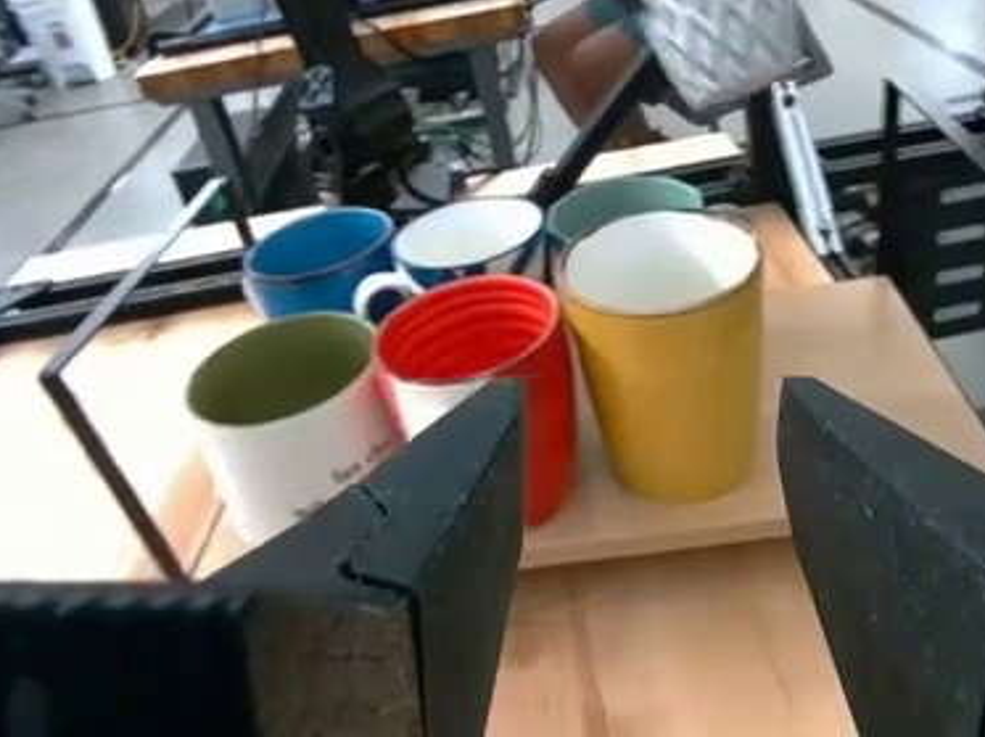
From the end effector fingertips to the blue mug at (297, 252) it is 443 mm.
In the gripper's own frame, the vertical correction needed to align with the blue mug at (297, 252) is 110 mm down.
